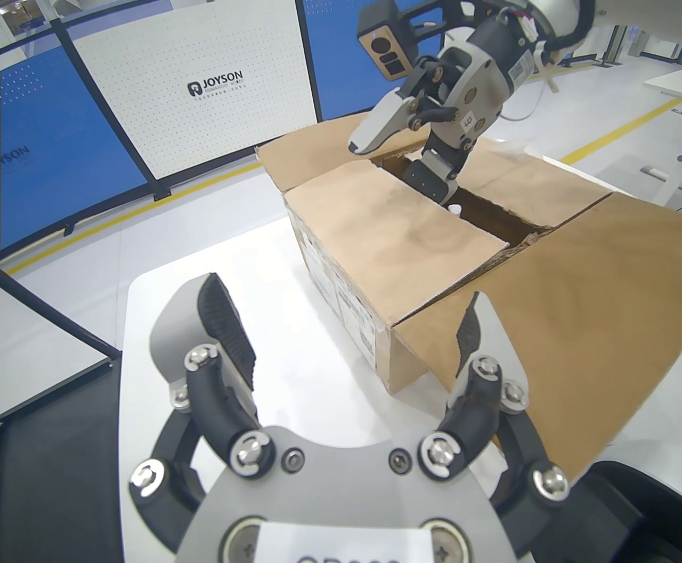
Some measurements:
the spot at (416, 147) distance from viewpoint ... 38 cm
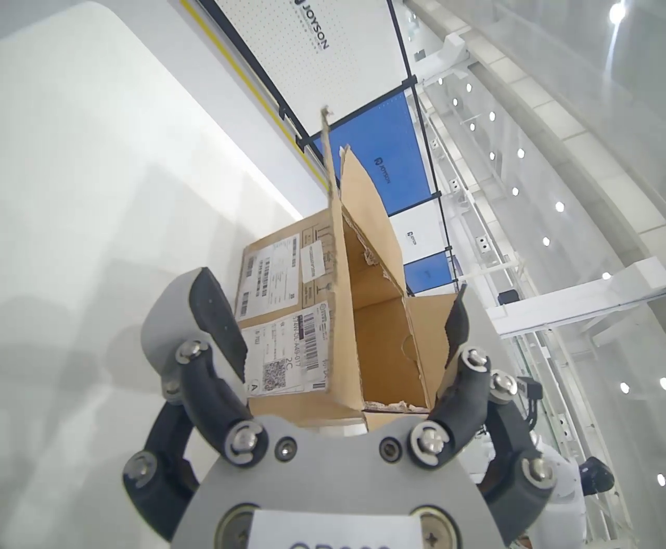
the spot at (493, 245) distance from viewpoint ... 599 cm
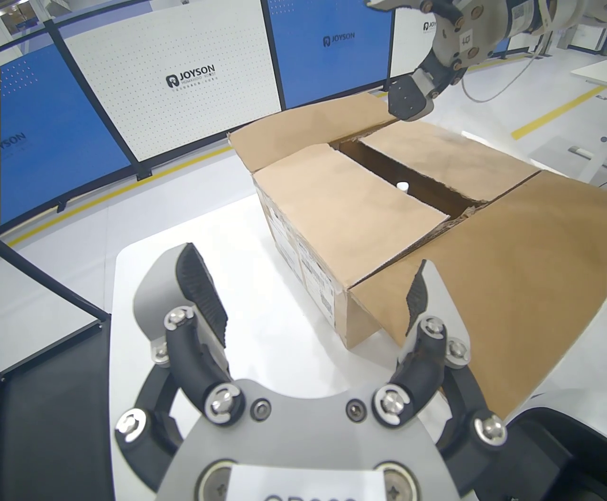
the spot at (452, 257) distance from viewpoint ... 19 cm
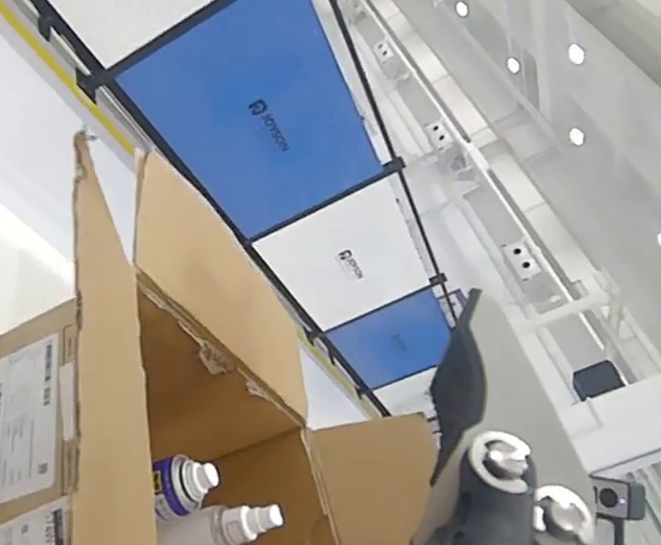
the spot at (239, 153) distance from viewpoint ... 306 cm
